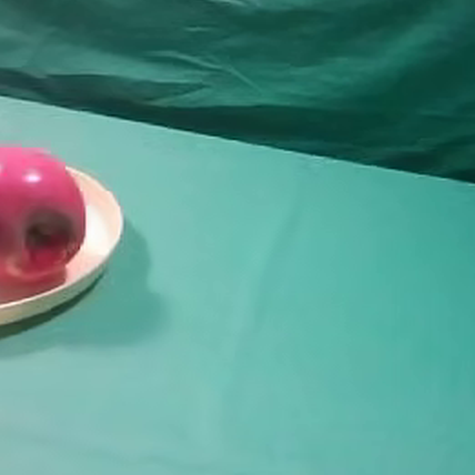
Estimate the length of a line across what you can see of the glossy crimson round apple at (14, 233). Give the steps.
Physical span ≈ 7.7 cm
Edges: (14, 146), (14, 281)
Span in the image = 281 − 146 = 135 px
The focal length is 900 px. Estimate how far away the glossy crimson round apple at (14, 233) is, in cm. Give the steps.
Depth = focal length × physical span ÷ span in the image = 900 × 7.7 ÷ 135 = 51.3 cm
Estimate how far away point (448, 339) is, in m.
0.573
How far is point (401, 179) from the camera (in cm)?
72.7
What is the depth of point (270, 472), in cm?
47.0
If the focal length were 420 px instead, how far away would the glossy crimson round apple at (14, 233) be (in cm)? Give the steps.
Depth = focal length × physical span ÷ span in the image = 420 × 7.7 ÷ 135 = 24.0 cm
